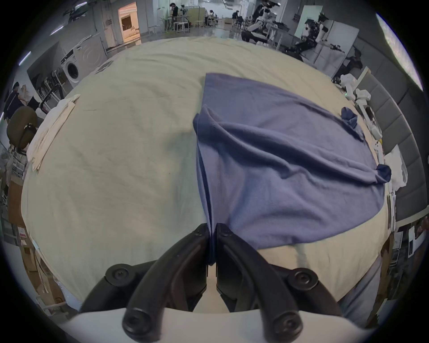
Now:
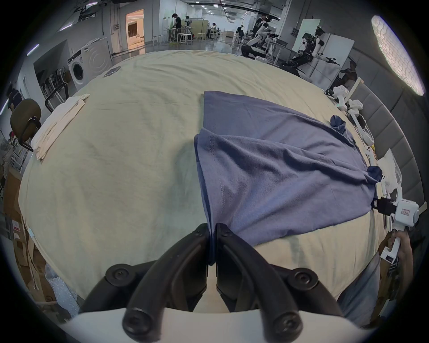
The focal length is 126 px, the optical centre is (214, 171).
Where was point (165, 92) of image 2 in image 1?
[157, 83]
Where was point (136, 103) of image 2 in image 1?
[126, 99]
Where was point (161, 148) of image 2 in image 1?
[152, 152]
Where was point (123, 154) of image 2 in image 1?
[113, 161]
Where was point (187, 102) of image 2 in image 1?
[182, 94]
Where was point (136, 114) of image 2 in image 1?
[126, 112]
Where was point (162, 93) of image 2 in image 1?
[155, 86]
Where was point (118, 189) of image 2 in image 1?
[110, 202]
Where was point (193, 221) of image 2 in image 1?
hidden
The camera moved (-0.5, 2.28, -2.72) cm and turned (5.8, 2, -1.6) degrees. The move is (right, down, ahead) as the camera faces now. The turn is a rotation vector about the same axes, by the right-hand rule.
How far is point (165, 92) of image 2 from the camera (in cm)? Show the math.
Same point in image 1: (157, 83)
Lens distortion: too large to triangulate
Depth ≈ 25.4 cm
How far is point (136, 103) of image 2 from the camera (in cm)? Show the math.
Same point in image 1: (126, 99)
Lens distortion: too large to triangulate
Depth ≈ 22.6 cm
